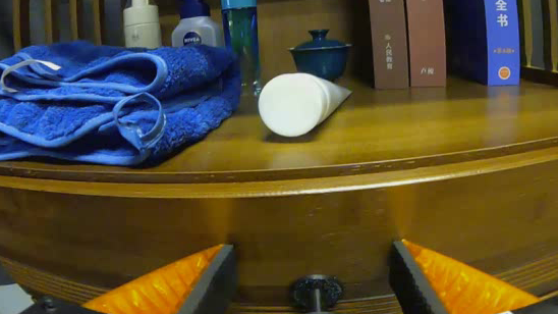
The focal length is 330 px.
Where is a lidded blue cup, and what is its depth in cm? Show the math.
Pixel: (322, 54)
Edges: (297, 45), (349, 61)
Apparent size = √((349 - 297)² + (61 - 45)²) = 54 px
True size ≈ 6.2 cm
Distance = focal length · true size / apparent size = 330 · 6.2 / 54 = 37.9 cm
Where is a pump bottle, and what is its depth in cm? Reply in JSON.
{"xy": [142, 9], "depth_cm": 33.0}
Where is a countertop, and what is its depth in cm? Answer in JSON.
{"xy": [427, 128], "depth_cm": 18.6}
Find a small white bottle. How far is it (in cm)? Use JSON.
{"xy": [194, 23], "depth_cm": 35.4}
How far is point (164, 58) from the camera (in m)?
0.175
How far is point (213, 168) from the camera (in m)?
0.149
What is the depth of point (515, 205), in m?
0.133
